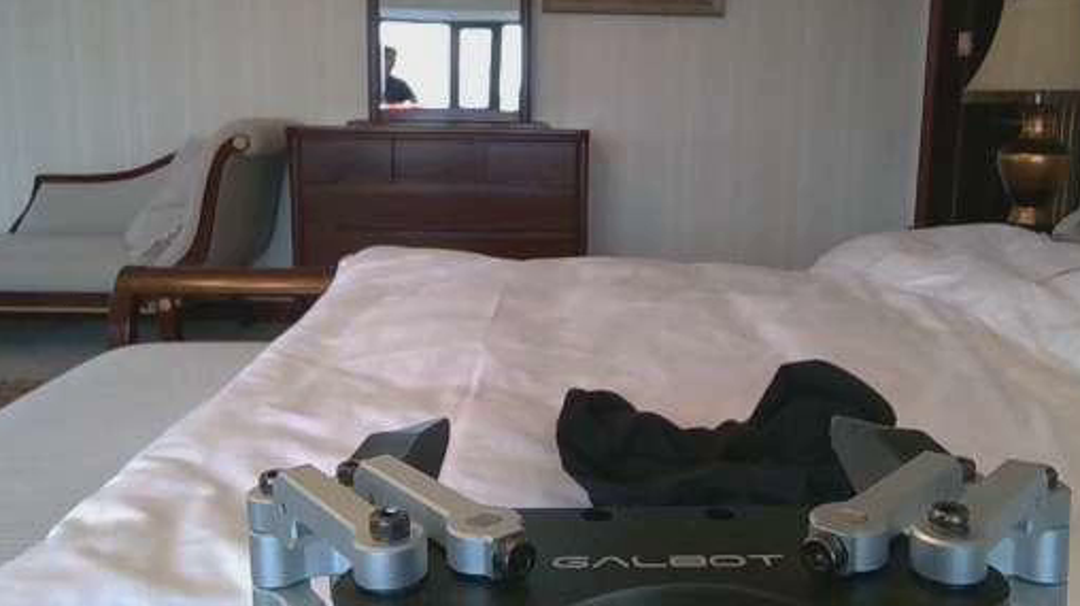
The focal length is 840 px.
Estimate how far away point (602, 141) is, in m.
3.770
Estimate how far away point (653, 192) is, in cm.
381.9
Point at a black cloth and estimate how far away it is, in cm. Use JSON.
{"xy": [628, 456], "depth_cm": 64.6}
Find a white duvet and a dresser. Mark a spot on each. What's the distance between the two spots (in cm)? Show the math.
White duvet: at (998, 337), depth ~ 118.6 cm
Dresser: at (500, 190), depth ~ 328.0 cm
Offset across the image ~ 100.7 cm
Depth offset = 328.0 - 118.6 = 209.4 cm
Straight-line distance = sqrt(offset across the image**2 + depth offset**2) = sqrt(100.7**2 + 209.4**2) = 232.4 cm
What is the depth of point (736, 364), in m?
1.031
